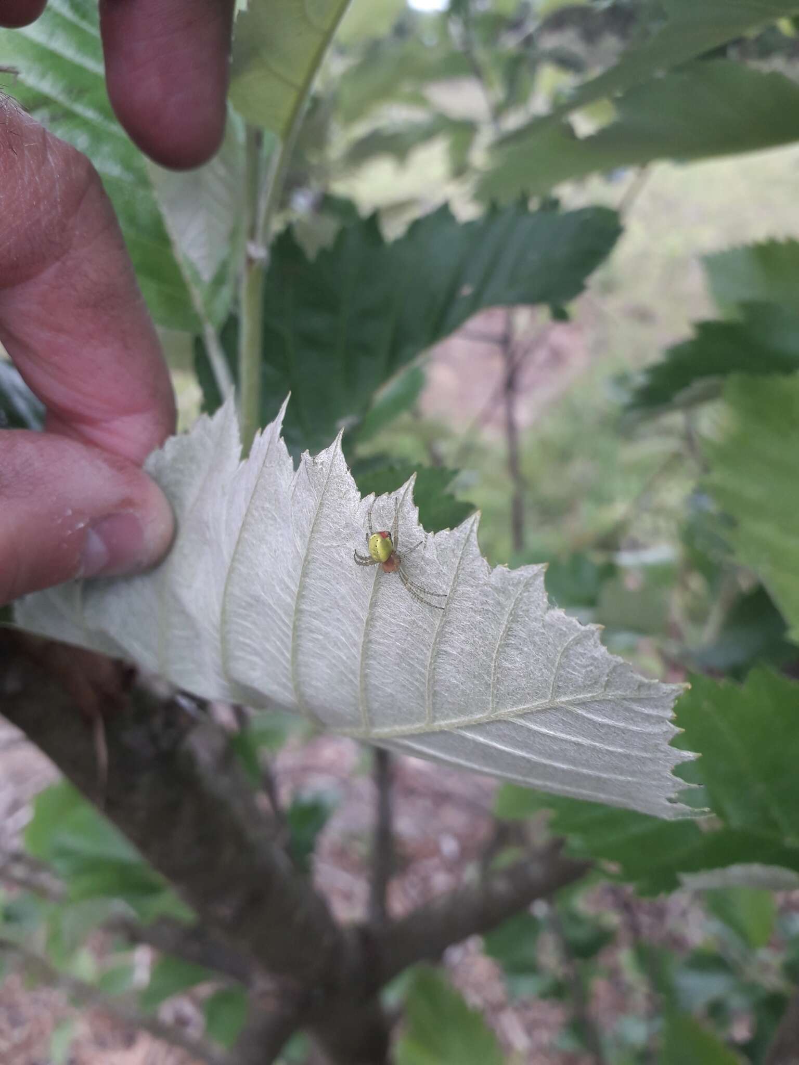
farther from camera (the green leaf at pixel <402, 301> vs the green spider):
The green leaf
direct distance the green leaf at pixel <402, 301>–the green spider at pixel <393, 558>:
0.08m
